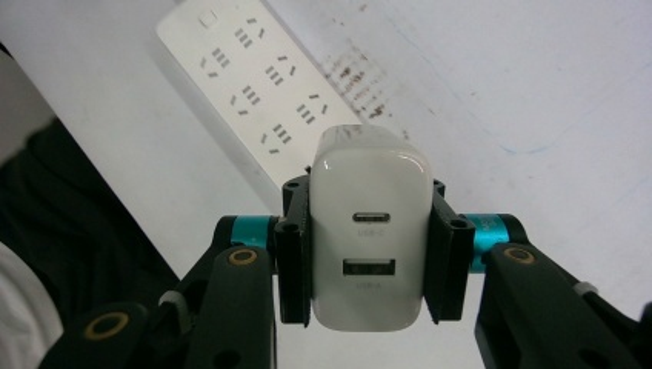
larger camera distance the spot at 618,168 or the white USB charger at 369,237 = spot at 618,168
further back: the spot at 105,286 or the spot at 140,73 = spot at 105,286
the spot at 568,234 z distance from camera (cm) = 28
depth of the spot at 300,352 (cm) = 30
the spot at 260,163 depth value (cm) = 28
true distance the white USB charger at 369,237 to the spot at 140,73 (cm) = 32
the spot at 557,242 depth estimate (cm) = 28
